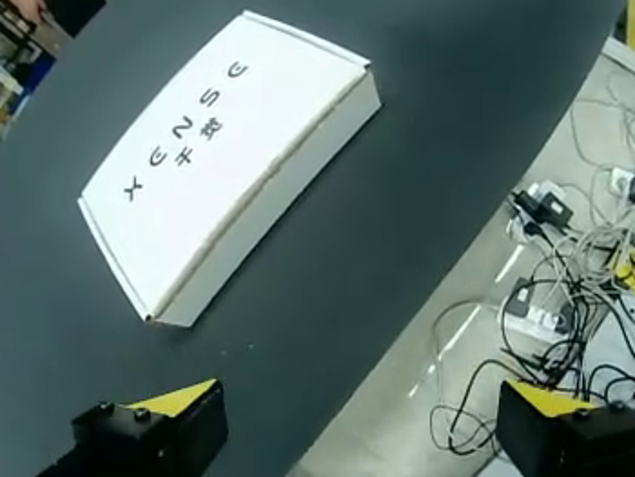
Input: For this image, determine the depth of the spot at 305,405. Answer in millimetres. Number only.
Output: 203
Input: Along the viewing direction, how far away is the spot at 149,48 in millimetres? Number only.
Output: 383
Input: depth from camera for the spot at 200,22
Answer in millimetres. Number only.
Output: 362
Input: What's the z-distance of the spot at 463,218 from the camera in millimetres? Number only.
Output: 206
